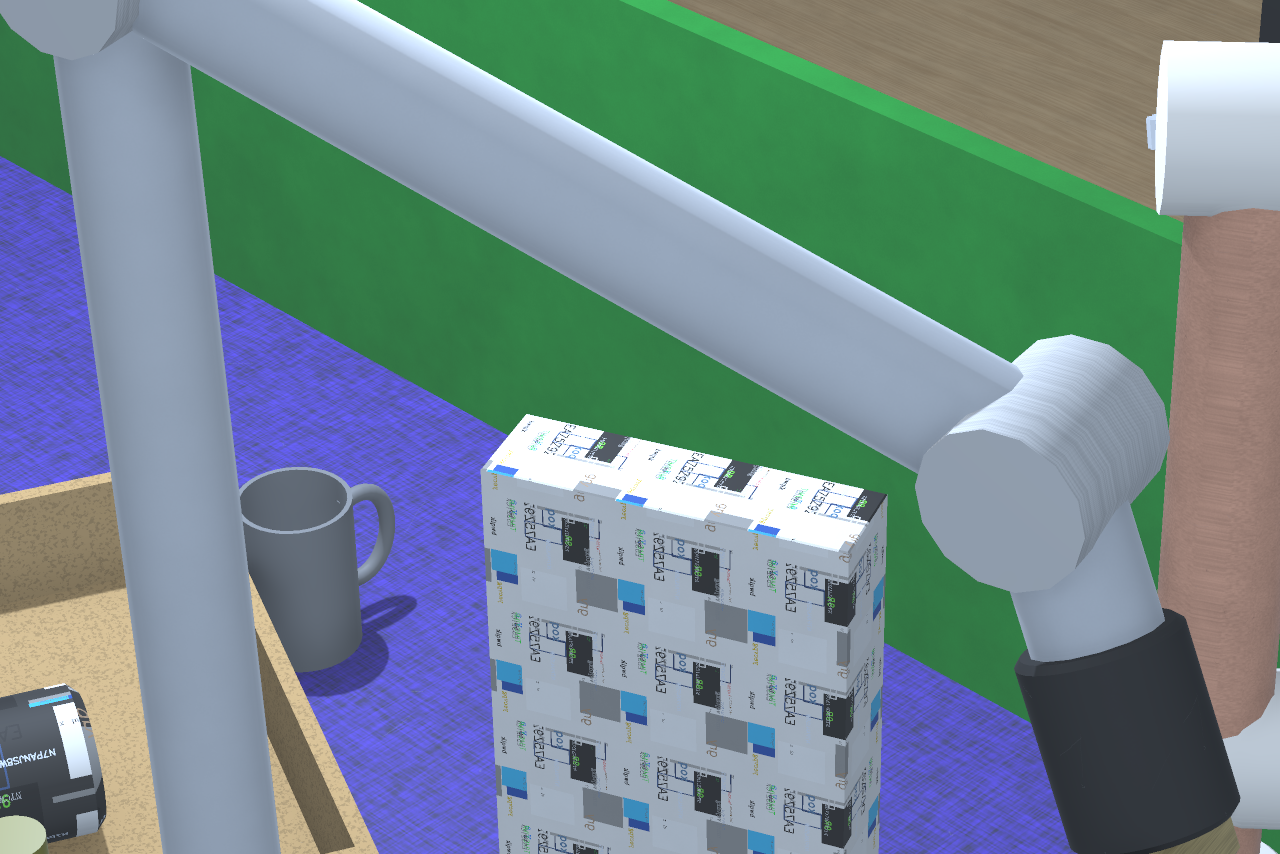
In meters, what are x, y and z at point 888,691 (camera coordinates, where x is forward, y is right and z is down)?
(2.122, 0.145, 0.154)

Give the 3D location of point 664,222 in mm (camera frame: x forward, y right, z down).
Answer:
(1370, 9, -77)

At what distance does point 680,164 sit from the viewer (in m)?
2.260

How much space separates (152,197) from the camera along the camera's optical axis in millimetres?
1466

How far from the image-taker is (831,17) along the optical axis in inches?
175.37

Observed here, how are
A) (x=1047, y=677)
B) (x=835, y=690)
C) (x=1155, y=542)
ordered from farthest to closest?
(x=1155, y=542)
(x=835, y=690)
(x=1047, y=677)

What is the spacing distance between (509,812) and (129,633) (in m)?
0.363

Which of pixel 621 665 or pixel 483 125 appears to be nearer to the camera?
pixel 483 125

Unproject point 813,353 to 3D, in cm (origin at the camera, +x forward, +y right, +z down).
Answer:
(135.9, 6.5, -2.7)

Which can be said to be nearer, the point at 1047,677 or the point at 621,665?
the point at 1047,677

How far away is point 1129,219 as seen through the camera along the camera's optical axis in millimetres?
2004

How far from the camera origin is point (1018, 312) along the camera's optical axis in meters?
2.094

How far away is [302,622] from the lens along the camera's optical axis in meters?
2.127

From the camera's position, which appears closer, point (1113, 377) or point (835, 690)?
point (1113, 377)

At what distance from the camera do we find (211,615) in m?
1.579

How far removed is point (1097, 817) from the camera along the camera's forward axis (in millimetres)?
1362

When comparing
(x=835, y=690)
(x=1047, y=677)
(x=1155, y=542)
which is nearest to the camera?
(x=1047, y=677)

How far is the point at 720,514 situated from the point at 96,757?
421 mm

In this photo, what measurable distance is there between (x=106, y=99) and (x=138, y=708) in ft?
2.428

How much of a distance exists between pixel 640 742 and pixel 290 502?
0.391m

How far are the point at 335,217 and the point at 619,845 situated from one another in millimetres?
785

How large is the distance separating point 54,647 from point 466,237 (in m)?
0.452

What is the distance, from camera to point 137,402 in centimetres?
151.8
